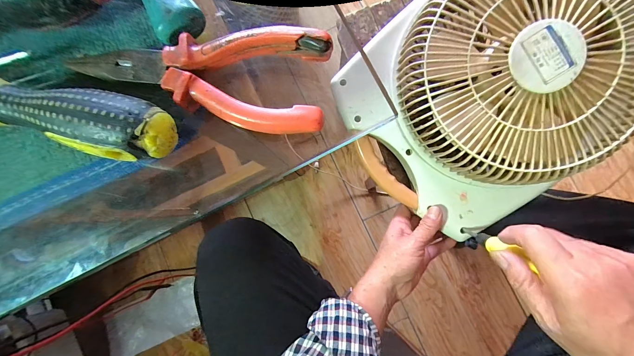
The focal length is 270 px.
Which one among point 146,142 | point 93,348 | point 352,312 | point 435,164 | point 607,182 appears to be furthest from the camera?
point 607,182

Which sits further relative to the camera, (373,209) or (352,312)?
(373,209)

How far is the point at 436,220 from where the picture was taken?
362 mm

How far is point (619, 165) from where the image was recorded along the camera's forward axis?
0.736 meters

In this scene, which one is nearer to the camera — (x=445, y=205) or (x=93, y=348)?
(x=445, y=205)

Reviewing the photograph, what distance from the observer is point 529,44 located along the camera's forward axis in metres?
0.277

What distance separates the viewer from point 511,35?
0.285 meters

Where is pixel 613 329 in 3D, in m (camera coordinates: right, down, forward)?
(0.202, 0.104, 0.182)

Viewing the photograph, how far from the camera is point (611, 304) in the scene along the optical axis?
0.185 metres

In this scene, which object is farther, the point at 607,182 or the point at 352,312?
the point at 607,182

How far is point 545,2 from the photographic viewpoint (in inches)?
10.85

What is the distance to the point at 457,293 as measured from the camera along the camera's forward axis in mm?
728

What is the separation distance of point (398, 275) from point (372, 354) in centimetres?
9.6

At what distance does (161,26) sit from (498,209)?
16.24 inches

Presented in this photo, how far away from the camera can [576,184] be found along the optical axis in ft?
2.412

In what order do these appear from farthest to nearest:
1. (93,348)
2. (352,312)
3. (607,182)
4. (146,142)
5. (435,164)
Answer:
(607,182) > (93,348) > (435,164) > (352,312) > (146,142)

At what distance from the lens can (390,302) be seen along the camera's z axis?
34.4 cm

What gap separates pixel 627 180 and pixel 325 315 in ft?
3.131

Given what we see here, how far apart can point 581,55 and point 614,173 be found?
732mm

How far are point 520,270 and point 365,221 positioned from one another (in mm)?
519

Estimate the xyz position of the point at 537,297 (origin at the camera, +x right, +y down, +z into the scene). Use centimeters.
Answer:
(18.7, 10.2, 22.7)

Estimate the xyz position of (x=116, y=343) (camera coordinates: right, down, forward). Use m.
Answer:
(-0.458, 0.380, 0.610)

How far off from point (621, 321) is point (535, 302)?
51 mm
